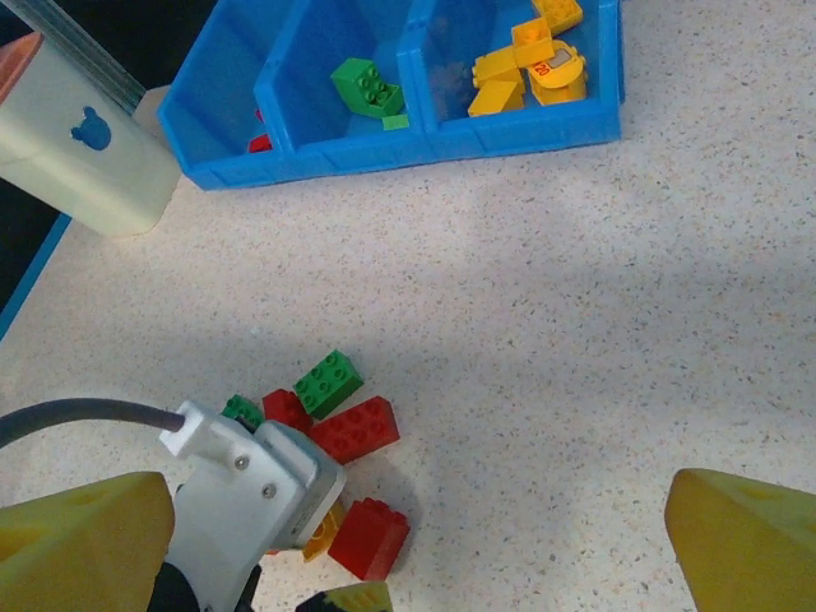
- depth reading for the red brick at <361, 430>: 36.6 cm
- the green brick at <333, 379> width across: 4.9 cm
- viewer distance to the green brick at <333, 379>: 39.5 cm
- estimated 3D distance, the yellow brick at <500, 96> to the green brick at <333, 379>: 28.2 cm
